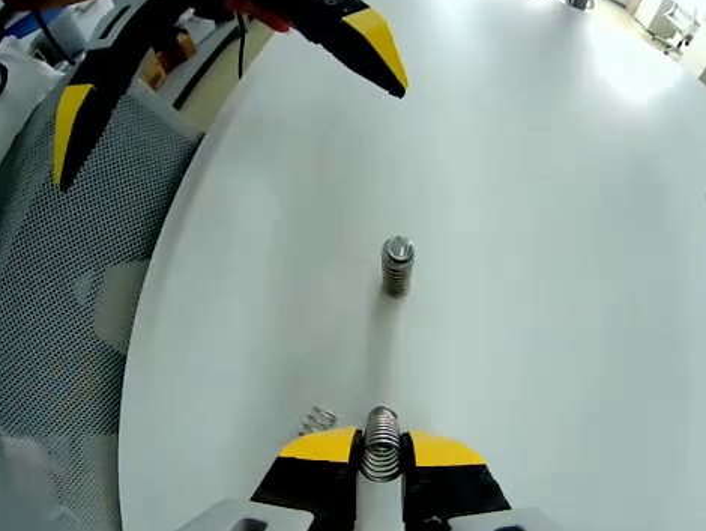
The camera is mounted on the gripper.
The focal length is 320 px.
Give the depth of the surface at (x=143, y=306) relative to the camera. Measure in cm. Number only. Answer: 20.8
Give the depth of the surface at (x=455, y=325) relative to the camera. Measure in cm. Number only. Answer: 18.3
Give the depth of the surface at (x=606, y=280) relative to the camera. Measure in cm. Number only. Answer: 18.1
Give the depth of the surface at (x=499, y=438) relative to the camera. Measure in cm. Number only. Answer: 15.7
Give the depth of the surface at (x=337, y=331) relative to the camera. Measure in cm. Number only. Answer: 18.9
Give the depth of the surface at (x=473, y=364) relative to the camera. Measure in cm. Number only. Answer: 17.4
